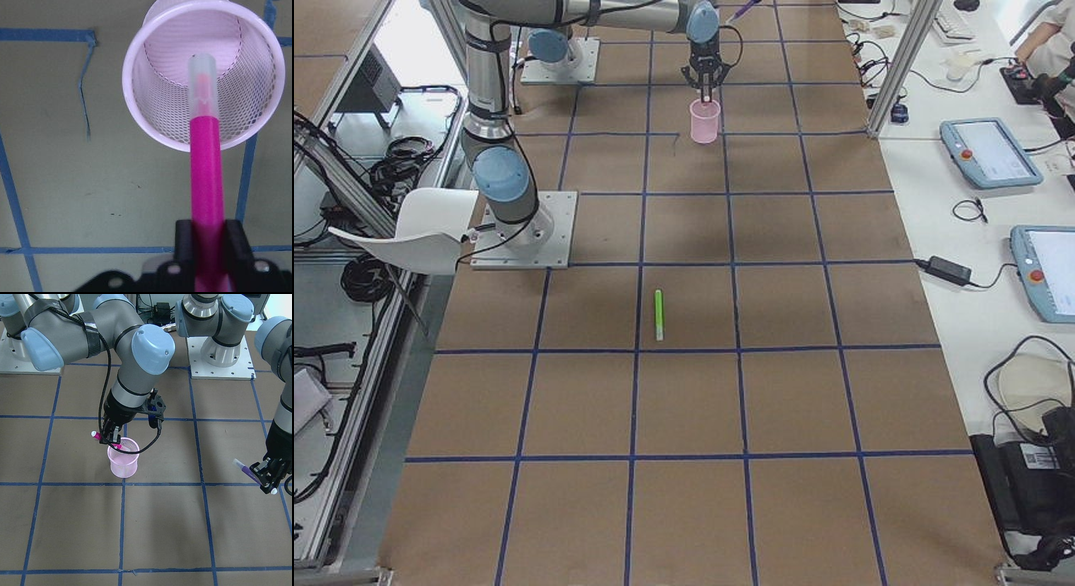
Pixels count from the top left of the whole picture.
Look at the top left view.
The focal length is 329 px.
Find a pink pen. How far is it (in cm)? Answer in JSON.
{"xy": [205, 157], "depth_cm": 15.9}
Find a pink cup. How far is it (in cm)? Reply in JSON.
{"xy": [257, 93], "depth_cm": 21.1}
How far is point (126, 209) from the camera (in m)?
0.352
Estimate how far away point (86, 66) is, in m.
0.275
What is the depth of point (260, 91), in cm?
20.8
